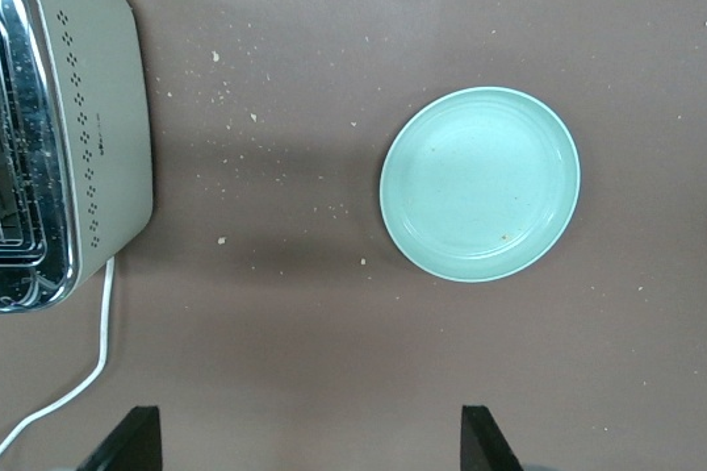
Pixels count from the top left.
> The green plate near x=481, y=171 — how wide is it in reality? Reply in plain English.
Side to side, the width of the green plate near x=481, y=171 is about 19.8 cm.
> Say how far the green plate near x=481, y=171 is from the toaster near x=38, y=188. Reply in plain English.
Taking depth into account, the green plate near x=481, y=171 and the toaster near x=38, y=188 are 38.8 cm apart.
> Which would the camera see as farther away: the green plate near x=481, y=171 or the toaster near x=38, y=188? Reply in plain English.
Seen from the camera, of the green plate near x=481, y=171 and the toaster near x=38, y=188 the further one is the green plate.
